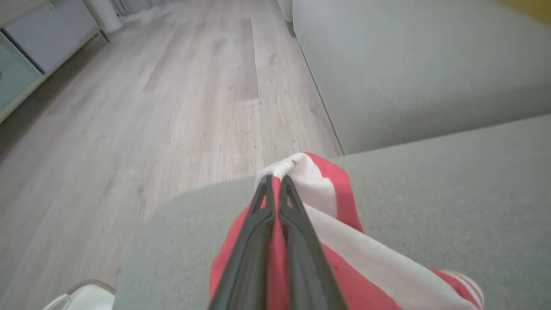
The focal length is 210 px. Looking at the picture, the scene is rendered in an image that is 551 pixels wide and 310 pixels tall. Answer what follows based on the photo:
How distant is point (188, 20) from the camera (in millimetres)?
2047

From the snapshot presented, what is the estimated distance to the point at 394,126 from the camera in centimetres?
44.0

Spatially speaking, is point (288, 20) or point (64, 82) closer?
point (288, 20)

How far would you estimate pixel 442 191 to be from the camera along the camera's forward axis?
244 millimetres

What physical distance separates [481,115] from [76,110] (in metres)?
1.921

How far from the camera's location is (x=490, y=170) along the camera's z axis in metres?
0.250

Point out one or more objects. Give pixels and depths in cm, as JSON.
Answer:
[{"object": "wooden floor", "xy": [171, 108], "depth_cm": 113.0}]

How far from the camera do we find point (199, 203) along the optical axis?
299 millimetres

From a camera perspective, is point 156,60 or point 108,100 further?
point 156,60

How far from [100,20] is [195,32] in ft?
3.407

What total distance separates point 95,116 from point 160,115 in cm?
46.7

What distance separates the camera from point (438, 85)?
41.8 cm

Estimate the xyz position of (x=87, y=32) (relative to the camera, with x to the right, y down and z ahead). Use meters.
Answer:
(-1.664, -1.168, 1.760)

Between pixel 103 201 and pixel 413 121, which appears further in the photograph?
pixel 103 201

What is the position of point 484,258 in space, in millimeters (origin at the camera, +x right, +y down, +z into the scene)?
(204, 92, 196)

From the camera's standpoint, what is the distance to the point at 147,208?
2.513 ft

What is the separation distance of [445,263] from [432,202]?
6.8 cm

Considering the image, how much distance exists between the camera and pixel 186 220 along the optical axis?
0.917 feet
